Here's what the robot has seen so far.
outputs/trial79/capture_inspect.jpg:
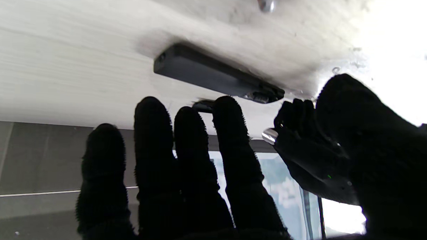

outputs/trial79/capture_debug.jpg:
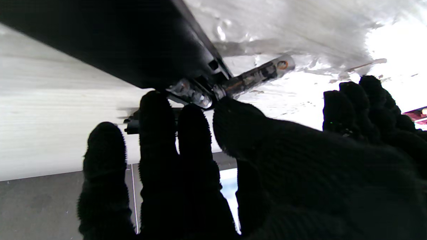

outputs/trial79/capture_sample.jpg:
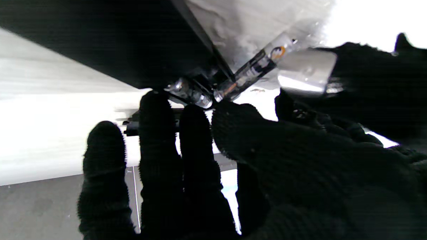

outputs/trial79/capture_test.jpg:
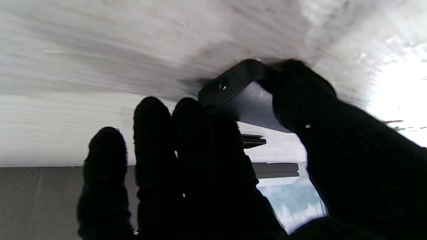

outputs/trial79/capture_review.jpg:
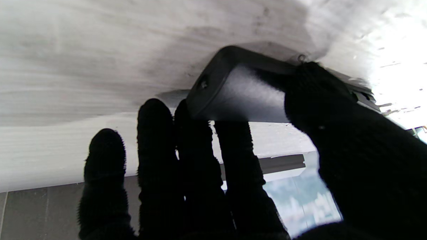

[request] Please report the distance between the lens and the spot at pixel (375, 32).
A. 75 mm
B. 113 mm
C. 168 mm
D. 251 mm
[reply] A.
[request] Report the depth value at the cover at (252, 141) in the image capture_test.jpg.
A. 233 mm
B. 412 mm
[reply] A.
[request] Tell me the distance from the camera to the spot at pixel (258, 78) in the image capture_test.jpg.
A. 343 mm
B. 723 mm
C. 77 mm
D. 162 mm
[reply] C.
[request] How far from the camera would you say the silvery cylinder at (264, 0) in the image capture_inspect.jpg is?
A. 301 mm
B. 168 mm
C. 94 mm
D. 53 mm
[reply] C.
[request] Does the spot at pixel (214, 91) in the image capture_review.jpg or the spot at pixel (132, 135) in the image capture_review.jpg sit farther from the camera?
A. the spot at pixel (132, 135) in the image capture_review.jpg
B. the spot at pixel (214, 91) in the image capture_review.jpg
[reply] A.
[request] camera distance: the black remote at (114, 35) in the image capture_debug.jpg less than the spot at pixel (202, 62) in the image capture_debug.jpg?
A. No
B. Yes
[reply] B.
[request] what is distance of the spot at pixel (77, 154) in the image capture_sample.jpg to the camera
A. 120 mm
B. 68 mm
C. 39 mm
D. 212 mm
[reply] D.
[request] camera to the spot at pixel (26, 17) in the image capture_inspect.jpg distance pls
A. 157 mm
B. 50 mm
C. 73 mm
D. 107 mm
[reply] D.
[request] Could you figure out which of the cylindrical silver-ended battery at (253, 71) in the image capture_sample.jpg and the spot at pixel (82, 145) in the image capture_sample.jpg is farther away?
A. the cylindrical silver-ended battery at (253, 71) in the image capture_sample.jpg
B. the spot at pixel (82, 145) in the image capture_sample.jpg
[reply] B.
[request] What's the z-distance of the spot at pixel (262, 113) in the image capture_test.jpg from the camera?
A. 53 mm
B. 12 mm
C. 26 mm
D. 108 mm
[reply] D.
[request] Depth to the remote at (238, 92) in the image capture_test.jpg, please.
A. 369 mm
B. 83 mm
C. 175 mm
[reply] B.
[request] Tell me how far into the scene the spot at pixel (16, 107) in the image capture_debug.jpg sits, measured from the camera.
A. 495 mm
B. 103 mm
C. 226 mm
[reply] B.
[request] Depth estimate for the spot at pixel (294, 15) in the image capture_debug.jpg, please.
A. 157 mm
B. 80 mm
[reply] B.
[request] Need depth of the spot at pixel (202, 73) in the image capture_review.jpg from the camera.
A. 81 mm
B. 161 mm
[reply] A.
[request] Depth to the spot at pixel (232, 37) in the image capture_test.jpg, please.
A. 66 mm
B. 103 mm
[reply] A.
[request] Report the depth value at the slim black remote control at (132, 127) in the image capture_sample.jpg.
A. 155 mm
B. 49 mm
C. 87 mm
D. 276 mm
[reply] A.
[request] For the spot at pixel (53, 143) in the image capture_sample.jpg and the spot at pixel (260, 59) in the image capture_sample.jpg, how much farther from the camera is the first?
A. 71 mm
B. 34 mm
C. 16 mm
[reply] A.
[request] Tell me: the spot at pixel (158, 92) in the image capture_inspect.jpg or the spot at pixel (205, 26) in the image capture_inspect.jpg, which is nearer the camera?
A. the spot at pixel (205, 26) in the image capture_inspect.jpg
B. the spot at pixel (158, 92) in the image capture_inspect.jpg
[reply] A.
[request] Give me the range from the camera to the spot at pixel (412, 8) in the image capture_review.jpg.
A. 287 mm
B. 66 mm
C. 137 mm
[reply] B.
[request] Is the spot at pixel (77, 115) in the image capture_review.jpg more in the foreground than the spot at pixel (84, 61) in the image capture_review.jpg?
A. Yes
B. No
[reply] B.
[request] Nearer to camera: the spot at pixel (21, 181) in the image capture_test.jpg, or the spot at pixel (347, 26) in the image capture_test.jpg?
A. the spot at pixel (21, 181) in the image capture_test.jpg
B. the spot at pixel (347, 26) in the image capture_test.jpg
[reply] B.
